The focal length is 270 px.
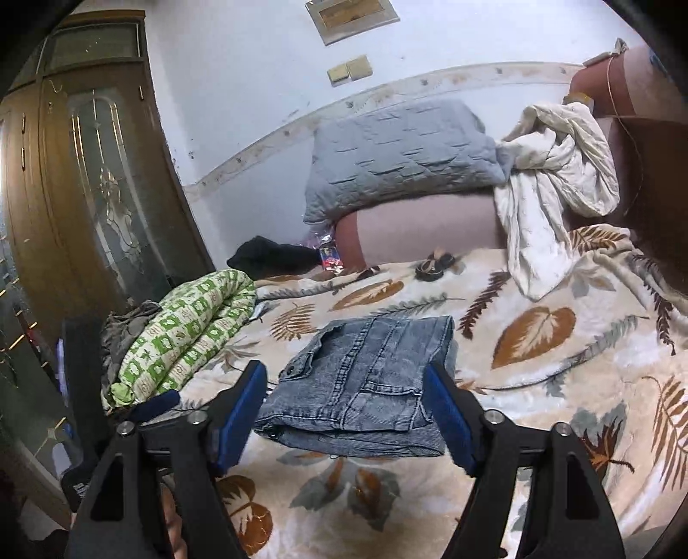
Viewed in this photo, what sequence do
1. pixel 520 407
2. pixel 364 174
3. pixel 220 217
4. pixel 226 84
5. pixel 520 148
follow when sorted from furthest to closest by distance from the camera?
pixel 220 217 > pixel 226 84 > pixel 364 174 > pixel 520 148 > pixel 520 407

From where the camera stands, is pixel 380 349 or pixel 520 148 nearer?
pixel 380 349

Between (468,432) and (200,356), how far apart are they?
1.971ft

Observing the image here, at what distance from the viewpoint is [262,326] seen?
2.111 ft

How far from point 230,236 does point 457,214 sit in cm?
117.5

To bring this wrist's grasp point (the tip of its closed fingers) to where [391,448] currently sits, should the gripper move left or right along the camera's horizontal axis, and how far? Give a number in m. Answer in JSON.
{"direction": "right", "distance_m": 0.048}

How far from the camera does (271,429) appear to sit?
11.76 inches

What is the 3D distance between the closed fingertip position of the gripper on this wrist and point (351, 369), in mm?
183

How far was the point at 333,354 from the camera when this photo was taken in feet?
1.072

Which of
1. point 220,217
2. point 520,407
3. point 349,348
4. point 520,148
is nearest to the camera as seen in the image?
point 520,407

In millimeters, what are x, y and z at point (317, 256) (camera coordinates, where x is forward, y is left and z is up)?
(871, 86, 128)

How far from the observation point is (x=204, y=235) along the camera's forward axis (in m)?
1.344

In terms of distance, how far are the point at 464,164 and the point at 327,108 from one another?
63.0cm

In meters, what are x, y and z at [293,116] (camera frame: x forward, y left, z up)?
(0.924, 0.210, 0.762)

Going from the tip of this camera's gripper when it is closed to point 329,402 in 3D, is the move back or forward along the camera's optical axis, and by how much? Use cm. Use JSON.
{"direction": "forward", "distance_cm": 13.8}

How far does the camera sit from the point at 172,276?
3.919 ft

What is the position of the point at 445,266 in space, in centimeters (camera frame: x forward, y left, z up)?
(59.6, -24.5, 6.9)

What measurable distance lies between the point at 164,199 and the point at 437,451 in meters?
1.550

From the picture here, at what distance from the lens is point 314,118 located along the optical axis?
903 millimetres

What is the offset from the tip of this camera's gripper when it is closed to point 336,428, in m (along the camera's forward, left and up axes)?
(0.117, 0.008, -0.100)

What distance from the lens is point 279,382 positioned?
335mm

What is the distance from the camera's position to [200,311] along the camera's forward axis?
1.851 feet

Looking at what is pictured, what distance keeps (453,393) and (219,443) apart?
84mm

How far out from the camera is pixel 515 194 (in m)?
0.532

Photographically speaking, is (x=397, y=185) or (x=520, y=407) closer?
(x=520, y=407)

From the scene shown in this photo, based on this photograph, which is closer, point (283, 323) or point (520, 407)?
point (520, 407)

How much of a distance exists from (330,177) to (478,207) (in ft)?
1.464
